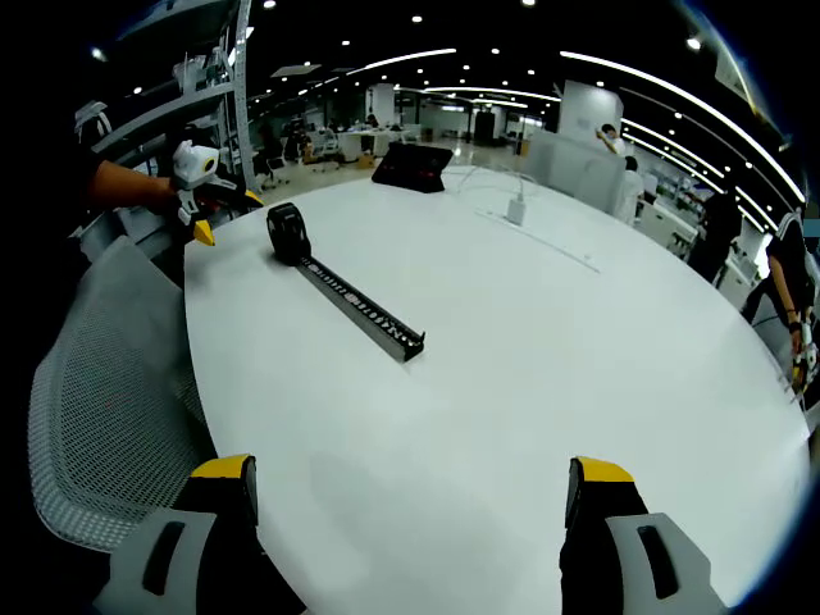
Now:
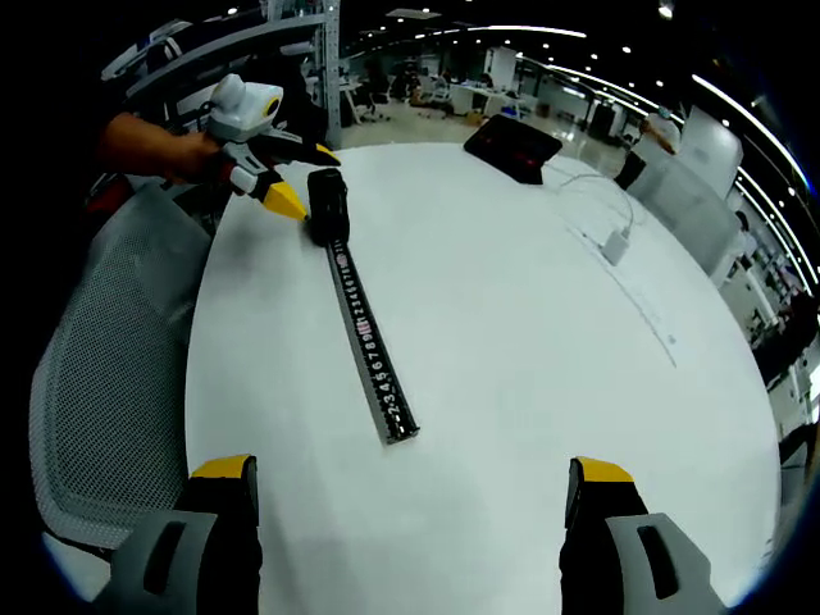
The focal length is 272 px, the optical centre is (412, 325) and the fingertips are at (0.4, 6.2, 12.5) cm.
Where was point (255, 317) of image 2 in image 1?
[253, 320]
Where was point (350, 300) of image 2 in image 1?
[337, 290]
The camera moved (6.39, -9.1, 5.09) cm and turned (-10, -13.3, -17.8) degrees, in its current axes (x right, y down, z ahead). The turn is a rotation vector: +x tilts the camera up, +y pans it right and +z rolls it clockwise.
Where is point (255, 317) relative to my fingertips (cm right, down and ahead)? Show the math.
Match in image 1: (253, 320)
Lens distortion: large, but it has little effect on this depth
With the camera's turn undone = (253, 320) rotated by (10, 13.3, 17.8) degrees = (340, 239)
Parallax in x = 340 - 255 = 85 px
Pixels from centre = 340 - 412 = -72 px
Depth = (focal length * move right - pixels from centre * move ahead) / parallax = (272 * 6.39 - (-72) * 5.09) / 85 = (1738.08 - (-366.48)) / 85 = 2104.56 / 85 = 24.8 cm
Right of the camera ~ -16.3 cm
Down from the camera ~ -0.9 cm
Offset = (right, down, depth) - fingertips = (-16.3, -0.9, 24.8) - (0.4, 6.2, 12.5) = (-16.7, -7.1, 12.3) cm
Between the fingers? no
